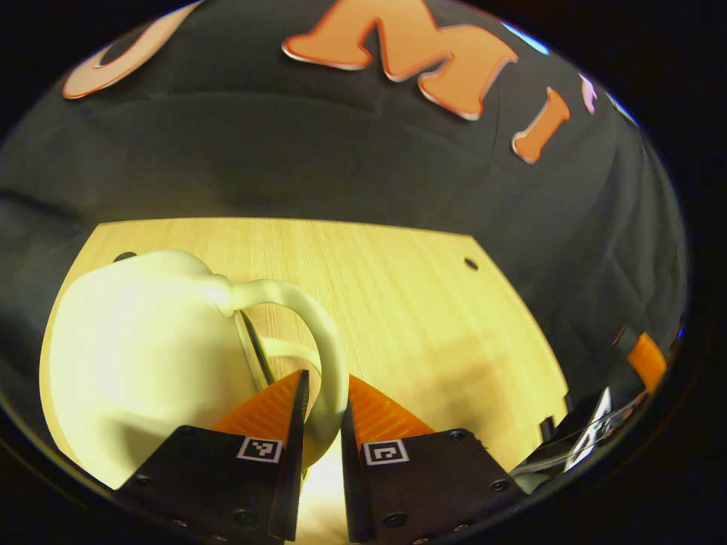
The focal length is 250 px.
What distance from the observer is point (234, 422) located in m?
0.07

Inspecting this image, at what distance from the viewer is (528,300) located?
1.25m

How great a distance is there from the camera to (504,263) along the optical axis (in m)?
1.08

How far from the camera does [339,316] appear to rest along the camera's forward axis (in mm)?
461

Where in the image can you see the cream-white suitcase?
(144, 363)
